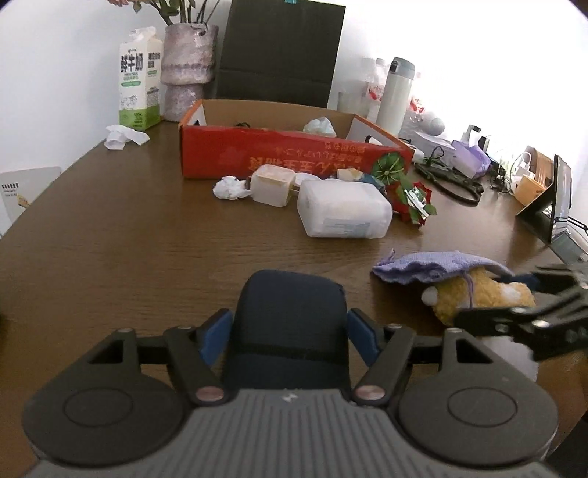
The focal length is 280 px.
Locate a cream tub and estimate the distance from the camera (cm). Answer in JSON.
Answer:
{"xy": [274, 184], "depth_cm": 28.9}

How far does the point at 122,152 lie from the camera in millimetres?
386

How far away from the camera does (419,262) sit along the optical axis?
0.197 metres

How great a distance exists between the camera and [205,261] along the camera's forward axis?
0.729 ft

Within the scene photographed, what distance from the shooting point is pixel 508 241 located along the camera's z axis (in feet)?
1.175

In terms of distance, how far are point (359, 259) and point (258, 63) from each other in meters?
0.490

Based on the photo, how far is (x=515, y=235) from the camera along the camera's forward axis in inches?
15.09

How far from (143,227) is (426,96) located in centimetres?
79.0

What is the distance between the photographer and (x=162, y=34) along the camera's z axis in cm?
43.4

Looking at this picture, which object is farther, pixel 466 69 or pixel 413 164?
pixel 466 69

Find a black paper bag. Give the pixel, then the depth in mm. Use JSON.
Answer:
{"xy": [279, 52], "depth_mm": 483}

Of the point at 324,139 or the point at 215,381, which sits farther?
the point at 324,139

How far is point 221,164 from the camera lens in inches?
12.71

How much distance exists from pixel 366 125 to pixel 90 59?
764 mm

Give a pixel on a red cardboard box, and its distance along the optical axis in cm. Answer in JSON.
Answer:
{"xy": [287, 158], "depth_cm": 33.5}

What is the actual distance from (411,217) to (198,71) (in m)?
0.520

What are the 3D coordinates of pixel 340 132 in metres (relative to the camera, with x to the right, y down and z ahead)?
(0.106, -0.243, 0.549)

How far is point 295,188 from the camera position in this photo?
311 millimetres

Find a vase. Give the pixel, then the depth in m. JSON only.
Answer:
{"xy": [187, 70], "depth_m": 0.473}

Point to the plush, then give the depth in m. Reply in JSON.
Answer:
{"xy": [478, 294], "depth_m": 0.167}

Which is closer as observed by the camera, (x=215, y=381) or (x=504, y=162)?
(x=215, y=381)

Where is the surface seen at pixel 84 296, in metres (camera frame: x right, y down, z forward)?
(-0.162, 0.039, 0.168)

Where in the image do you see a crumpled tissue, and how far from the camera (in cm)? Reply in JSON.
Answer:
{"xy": [230, 188], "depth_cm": 29.1}
